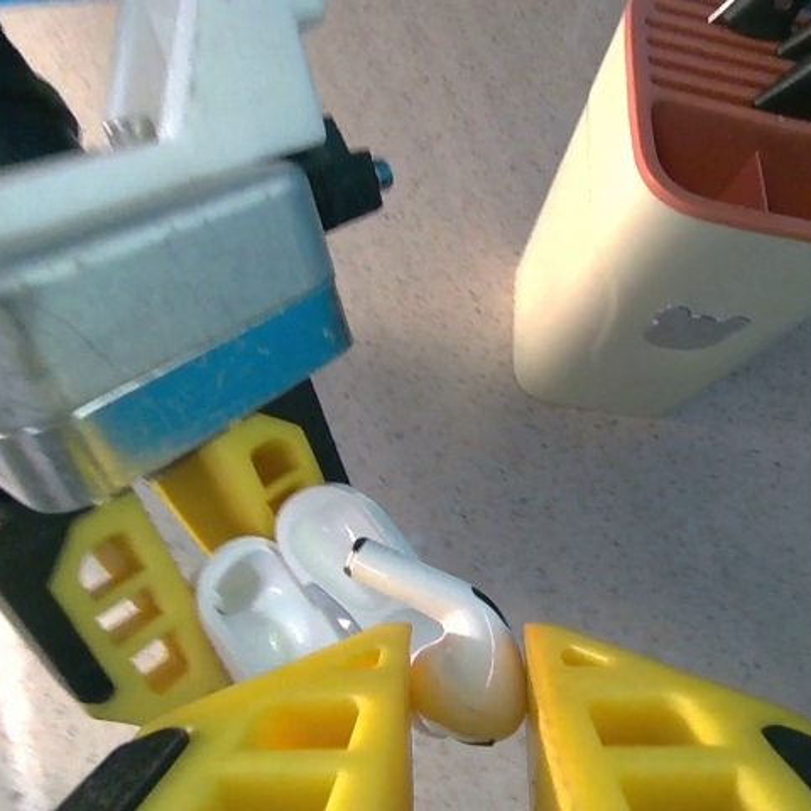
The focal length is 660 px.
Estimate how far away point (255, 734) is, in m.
0.07
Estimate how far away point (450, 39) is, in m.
0.54
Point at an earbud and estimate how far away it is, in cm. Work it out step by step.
Pixel: (470, 668)
Opposite edges: (405, 557), (498, 739)
Apparent size = √((498 - 405)² + (739 - 557)²) = 204 px
Real size ≈ 2.7 cm
Distance from the camera = focal length × real size / apparent size = 660 × 2.7 / 204 = 8.7 cm
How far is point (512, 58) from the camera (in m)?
0.55
